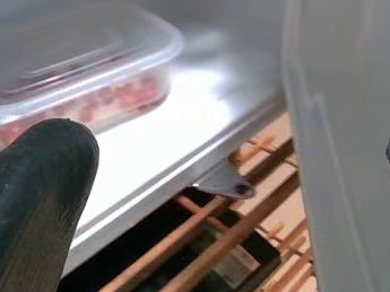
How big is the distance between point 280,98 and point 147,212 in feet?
0.561

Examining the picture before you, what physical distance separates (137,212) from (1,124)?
0.113 metres

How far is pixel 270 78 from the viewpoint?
0.447 metres

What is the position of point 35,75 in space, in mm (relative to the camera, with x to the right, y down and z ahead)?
(-122, -54, 349)

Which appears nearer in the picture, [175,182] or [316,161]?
[316,161]

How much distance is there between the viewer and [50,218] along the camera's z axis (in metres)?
0.076

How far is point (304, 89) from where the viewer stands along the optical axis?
0.336 m

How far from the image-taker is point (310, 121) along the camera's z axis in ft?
0.989

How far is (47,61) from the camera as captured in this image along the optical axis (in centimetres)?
36.5

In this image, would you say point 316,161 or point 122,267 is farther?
point 122,267

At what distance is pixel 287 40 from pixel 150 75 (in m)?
0.118

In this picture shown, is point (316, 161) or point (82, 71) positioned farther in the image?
point (82, 71)

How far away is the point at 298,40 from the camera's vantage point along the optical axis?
366 mm

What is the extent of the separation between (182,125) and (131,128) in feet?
0.142

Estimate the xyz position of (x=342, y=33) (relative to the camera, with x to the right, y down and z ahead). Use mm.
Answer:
(116, -88, 350)

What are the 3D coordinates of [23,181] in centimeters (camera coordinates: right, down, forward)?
(-2.6, 0.5, 7.0)

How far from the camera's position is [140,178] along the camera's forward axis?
0.351m

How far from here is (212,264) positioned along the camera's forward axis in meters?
0.346

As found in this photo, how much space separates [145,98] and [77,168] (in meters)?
0.311

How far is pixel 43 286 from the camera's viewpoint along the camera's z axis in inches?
3.02
